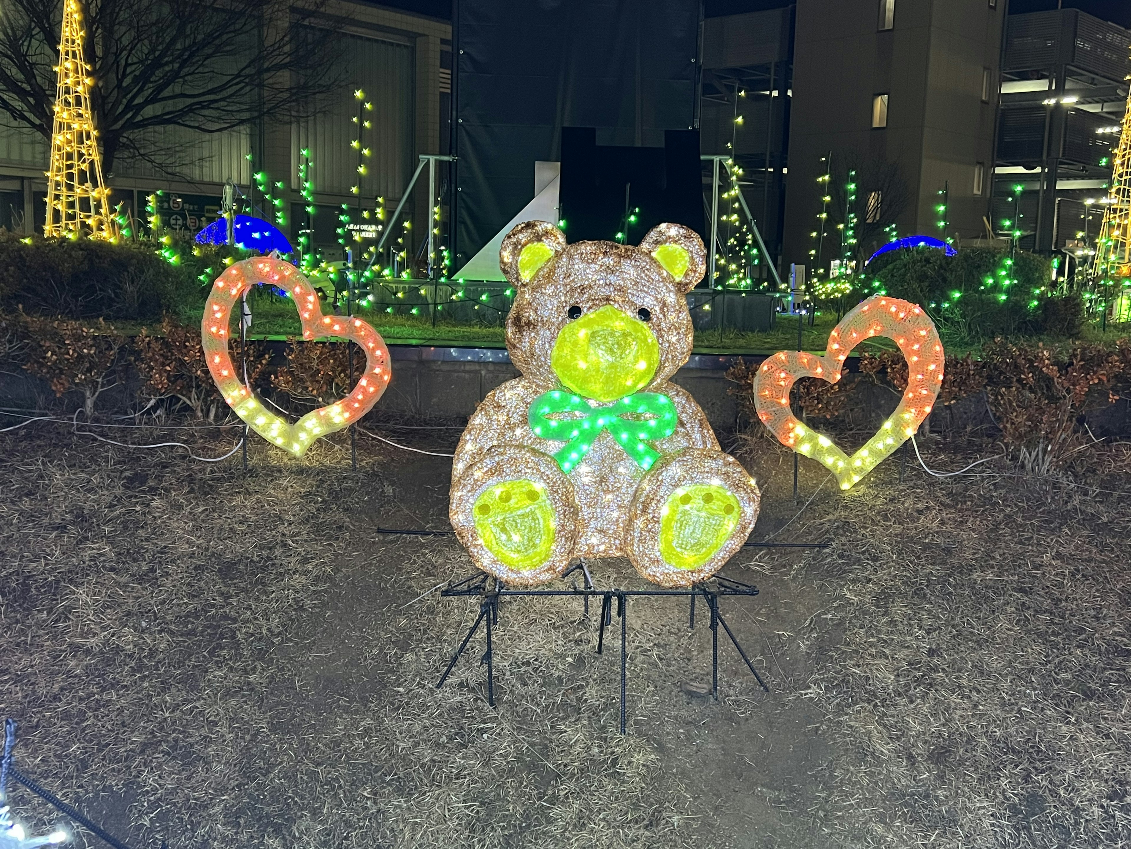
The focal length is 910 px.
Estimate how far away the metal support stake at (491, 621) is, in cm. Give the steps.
Endpoints: (496, 595), (437, 688)
True size ≈ 41.0 cm
Apparent size = √((496 - 437)² + (688 - 595)²) = 110 px
Depth = focal length × true size / apparent size = 910 × 41.0 / 110 = 339.2 cm
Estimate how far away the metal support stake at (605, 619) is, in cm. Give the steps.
Endpoints: (609, 591), (601, 652)
True size ≈ 25.0 cm
Apparent size = √((609 - 601)² + (652 - 591)²) = 62 px
Depth = focal length × true size / apparent size = 910 × 25.0 / 62 = 366.9 cm
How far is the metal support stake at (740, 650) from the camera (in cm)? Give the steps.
Endpoints: (713, 598), (766, 691)
True size ≈ 40.4 cm
Apparent size = √((766 - 713)² + (691 - 598)²) = 107 px
Depth = focal length × true size / apparent size = 910 × 40.4 / 107 = 343.6 cm
